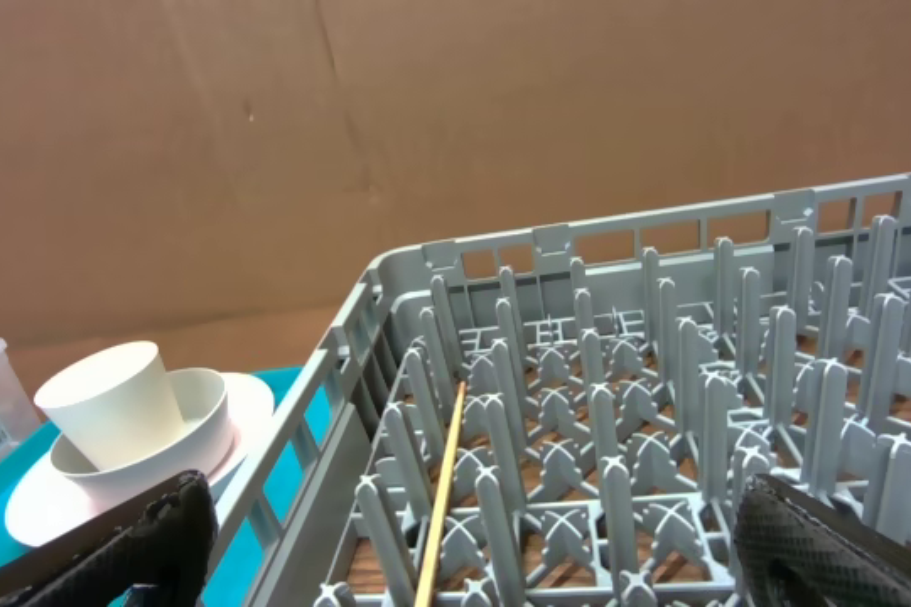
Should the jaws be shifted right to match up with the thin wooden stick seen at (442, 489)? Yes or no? No.
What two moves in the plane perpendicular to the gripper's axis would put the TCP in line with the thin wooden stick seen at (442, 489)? Left by 1.8 centimeters and down by 15.5 centimeters.
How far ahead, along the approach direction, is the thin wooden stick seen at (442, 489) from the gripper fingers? Approximately 16.6 centimeters.
